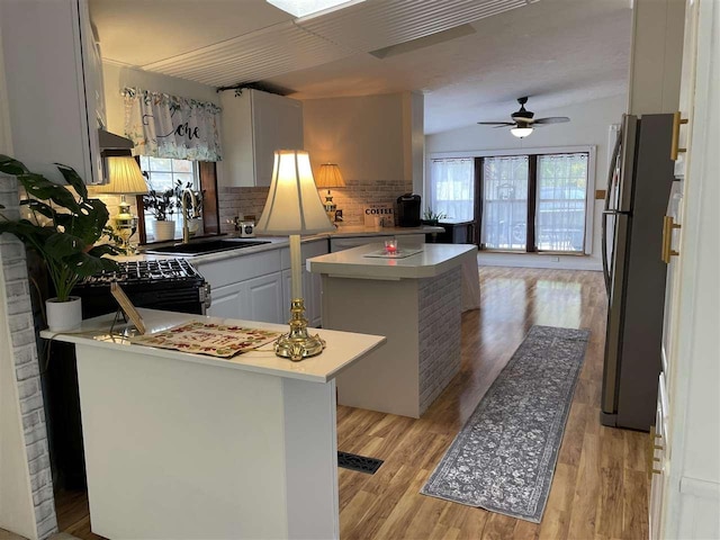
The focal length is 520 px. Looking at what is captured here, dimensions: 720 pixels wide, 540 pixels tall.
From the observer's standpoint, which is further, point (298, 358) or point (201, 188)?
point (201, 188)

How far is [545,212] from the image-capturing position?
27.5 feet

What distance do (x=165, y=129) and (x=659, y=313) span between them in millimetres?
3475

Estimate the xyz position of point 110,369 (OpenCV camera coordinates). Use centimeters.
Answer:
(-84, 34, 175)

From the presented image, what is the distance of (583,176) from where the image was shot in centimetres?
805

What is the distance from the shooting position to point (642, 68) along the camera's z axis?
112 inches

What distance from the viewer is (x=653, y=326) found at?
2652mm

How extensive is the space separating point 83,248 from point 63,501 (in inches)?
45.8

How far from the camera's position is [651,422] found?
272cm

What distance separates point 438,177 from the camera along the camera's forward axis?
9148 millimetres

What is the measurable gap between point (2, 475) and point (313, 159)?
4.41 metres

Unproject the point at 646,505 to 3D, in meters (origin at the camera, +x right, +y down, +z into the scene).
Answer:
(1.16, 0.96, 2.10)

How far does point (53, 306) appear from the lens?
181cm

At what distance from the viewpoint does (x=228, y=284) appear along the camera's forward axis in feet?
11.9

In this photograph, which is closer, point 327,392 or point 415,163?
point 327,392

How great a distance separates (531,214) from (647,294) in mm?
6081

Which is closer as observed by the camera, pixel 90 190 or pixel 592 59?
pixel 90 190

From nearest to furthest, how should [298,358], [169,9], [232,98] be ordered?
[298,358], [169,9], [232,98]

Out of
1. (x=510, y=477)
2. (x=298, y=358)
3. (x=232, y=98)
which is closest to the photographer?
(x=298, y=358)

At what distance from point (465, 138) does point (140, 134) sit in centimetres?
624

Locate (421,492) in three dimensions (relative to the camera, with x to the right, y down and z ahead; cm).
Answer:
(26, 95, 221)

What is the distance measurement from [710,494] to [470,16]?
322 cm

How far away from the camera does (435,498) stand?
7.07 ft
